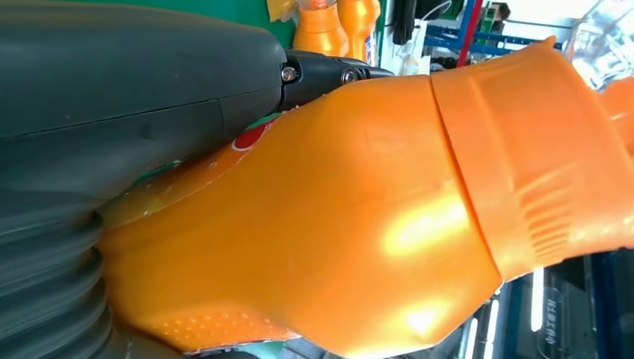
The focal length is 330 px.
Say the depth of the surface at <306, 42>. 43.7 cm.
